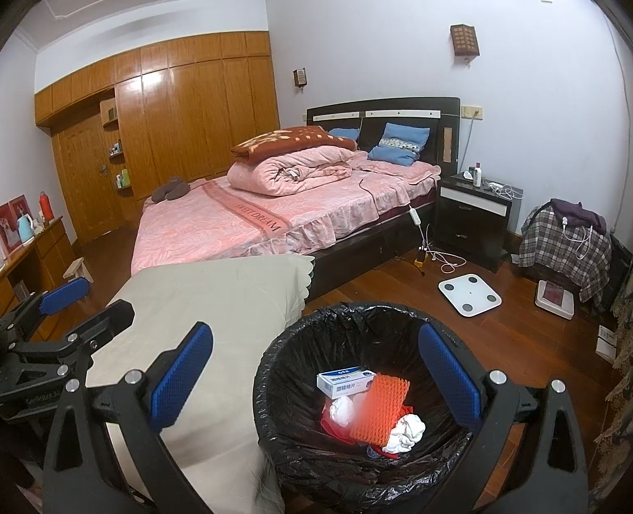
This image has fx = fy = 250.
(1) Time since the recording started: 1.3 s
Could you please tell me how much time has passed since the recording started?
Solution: 1.3 s have passed since the recording started.
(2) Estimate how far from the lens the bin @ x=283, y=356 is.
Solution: The depth of the bin @ x=283, y=356 is 14.5in.
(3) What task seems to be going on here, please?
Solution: The gripper appears to be putting items into a lined trash container.
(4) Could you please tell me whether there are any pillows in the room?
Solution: Yes, there are pillows in the room.
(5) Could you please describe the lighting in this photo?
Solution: Bright and fairly even
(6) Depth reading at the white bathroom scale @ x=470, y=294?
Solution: The z-distance from the camera to the white bathroom scale @ x=470, y=294 is 44.3in.
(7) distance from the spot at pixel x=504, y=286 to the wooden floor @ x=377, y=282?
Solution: The spot at pixel x=504, y=286 and the wooden floor @ x=377, y=282 sit about 30.2in from each other.
